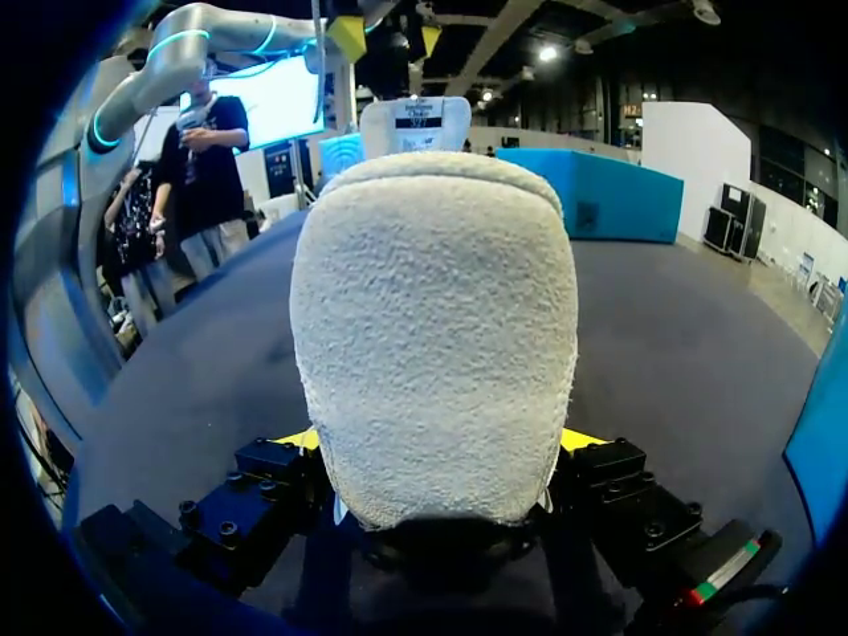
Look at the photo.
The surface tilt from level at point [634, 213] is 90 deg.
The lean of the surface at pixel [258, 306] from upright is 90 deg.
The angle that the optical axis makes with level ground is 34 deg.
